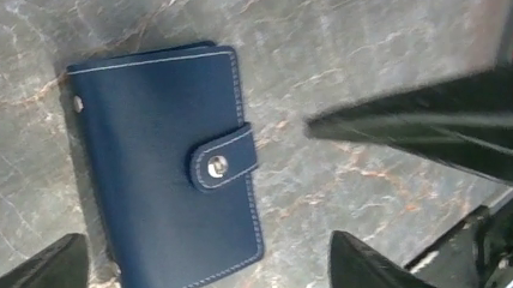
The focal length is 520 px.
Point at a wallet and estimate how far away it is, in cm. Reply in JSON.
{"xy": [168, 137], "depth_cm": 21.8}
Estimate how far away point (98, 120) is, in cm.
20.5
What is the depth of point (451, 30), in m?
0.358
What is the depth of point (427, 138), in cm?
16.9
